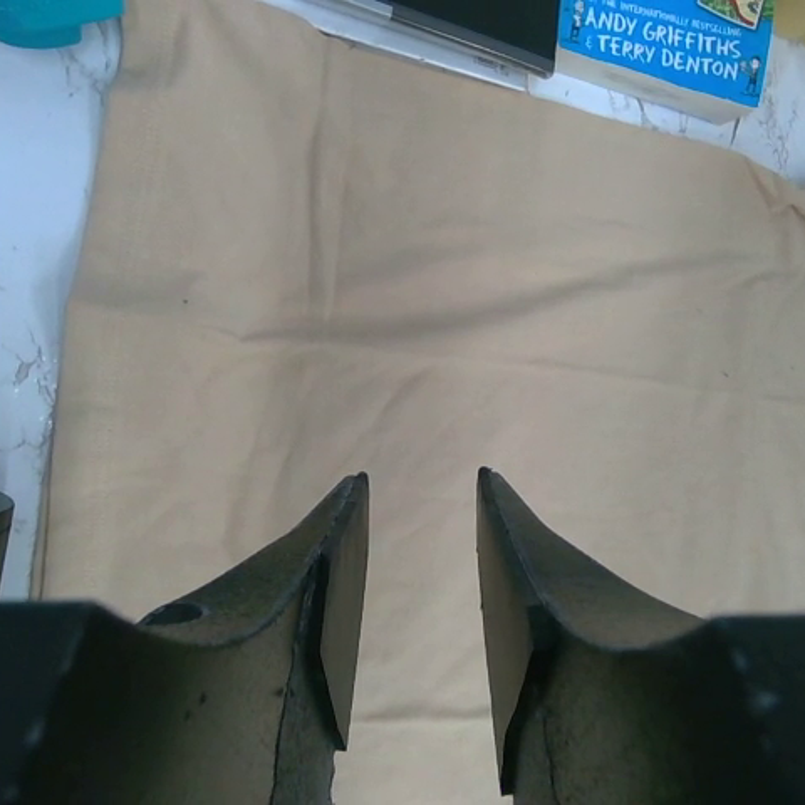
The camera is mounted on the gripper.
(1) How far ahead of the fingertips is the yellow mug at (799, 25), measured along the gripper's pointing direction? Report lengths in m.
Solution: 0.341 m
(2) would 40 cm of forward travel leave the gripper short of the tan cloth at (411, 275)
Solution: no
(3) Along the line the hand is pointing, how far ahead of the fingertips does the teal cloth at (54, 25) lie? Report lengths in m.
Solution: 0.198 m
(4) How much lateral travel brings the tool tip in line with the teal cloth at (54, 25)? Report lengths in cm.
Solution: left 14.5 cm
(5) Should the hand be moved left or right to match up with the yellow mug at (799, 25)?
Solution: right
